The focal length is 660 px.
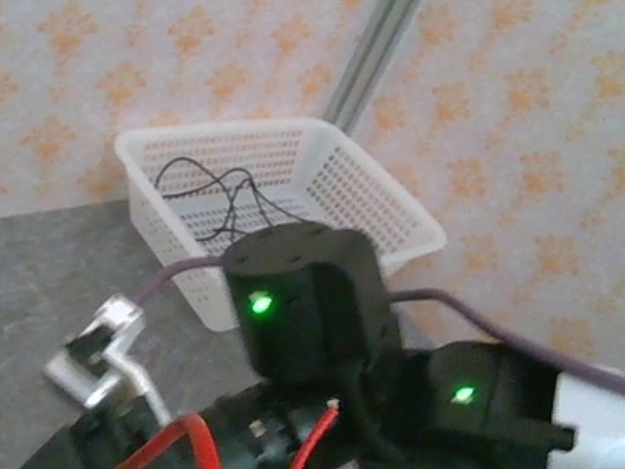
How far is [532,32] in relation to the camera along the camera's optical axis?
760 millimetres

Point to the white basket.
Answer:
[359,201]

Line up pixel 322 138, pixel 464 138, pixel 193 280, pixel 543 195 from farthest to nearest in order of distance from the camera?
pixel 322 138 → pixel 464 138 → pixel 543 195 → pixel 193 280

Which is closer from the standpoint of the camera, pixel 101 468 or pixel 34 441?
pixel 101 468

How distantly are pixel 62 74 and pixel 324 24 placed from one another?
337 mm

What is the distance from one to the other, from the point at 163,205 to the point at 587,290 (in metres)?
0.466

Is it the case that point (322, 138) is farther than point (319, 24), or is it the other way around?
point (322, 138)

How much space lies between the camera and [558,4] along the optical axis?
0.737 m

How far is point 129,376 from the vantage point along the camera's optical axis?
31.8 cm

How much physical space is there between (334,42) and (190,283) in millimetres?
379

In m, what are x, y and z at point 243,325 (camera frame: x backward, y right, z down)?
(-0.304, -0.032, 0.043)

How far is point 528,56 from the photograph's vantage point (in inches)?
30.19

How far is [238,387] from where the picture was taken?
64.8 centimetres

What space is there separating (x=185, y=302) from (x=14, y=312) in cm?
18.2

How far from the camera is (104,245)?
28.47 inches

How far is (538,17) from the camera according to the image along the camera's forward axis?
0.754 m

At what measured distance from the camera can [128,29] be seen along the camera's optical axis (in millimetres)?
647

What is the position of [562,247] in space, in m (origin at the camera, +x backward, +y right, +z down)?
(-0.771, 0.272, 0.015)
